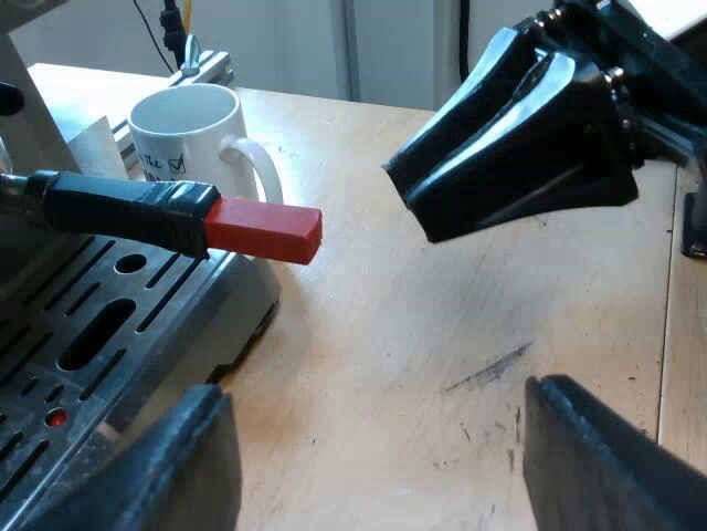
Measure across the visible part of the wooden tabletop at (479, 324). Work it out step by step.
Real size ≈ 24.6 cm
Opposite edges: (279, 312), (663, 336)
Apparent size = √((663 - 279)² + (336 - 312)²) = 385 px
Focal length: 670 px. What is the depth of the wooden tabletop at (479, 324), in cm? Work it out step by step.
Depth = focal length · real size / apparent size = 670 · 24.6 / 385 = 42.8 cm
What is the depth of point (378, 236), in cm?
51.3
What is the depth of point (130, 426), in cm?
32.8
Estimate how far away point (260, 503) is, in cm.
34.6
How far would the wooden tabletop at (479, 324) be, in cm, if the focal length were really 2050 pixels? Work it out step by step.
Depth = focal length · real size / apparent size = 2050 · 24.6 / 385 = 131.0 cm
